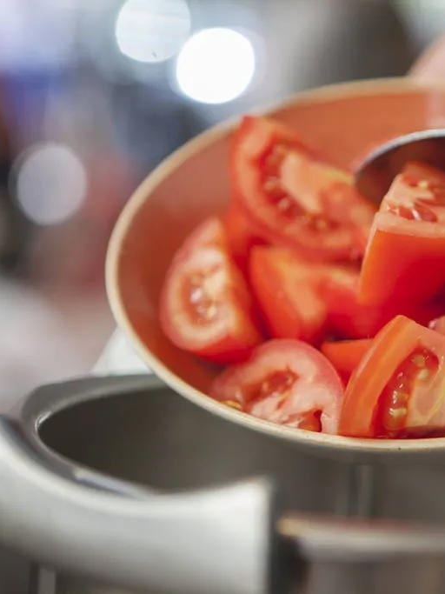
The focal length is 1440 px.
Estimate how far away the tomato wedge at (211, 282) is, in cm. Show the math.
Endpoints: (211, 218), (211, 361)
Actual size ≈ 3.9 cm
Size in pixels = 361 - 218 = 143 px
Distance = focal length * actual size / size in pixels = 1440 * 3.9 / 143 = 39.3 cm
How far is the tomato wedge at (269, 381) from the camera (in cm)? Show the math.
Endpoints: (215, 380), (341, 405)
Actual size ≈ 3.3 cm
Size in pixels = sqrt((341 - 215)^2 + (405 - 380)^2) = 128 px
Distance = focal length * actual size / size in pixels = 1440 * 3.3 / 128 = 37.1 cm
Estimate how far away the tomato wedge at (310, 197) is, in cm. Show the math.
Endpoints: (230, 149), (365, 248)
Actual size ≈ 4.8 cm
Size in pixels = sqrt((365 - 230)^2 + (248 - 149)^2) = 167 px
Distance = focal length * actual size / size in pixels = 1440 * 4.8 / 167 = 41.4 cm
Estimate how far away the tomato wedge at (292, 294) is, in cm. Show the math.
Endpoints: (279, 247), (300, 340)
Actual size ≈ 2.6 cm
Size in pixels = sqrt((300 - 279)^2 + (340 - 247)^2) = 95 px
Distance = focal length * actual size / size in pixels = 1440 * 2.6 / 95 = 39.4 cm
